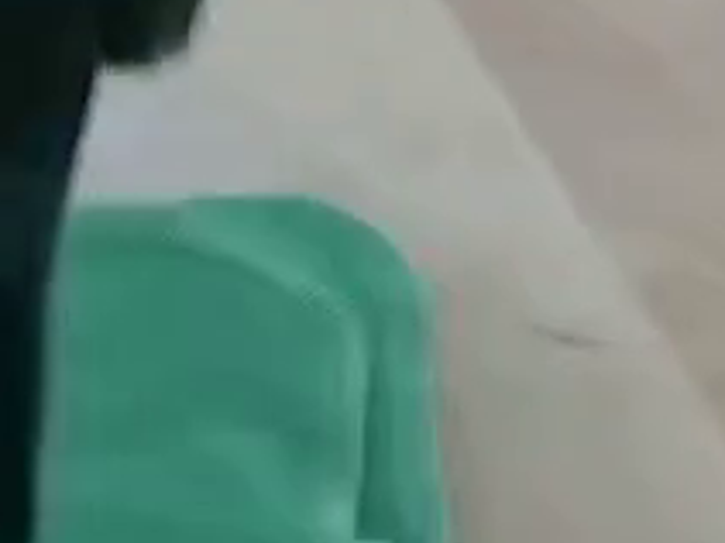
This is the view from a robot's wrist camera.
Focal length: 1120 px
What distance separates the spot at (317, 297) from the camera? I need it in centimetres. Roughly 17.6 cm.
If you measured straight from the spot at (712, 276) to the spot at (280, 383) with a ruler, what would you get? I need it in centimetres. 7.7 cm or so.
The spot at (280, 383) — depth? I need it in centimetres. 16.5 cm from the camera.
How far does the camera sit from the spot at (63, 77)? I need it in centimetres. About 12.1 cm from the camera.
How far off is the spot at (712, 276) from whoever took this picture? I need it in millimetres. It's roughly 188 mm from the lens.
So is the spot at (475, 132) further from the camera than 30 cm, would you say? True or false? false
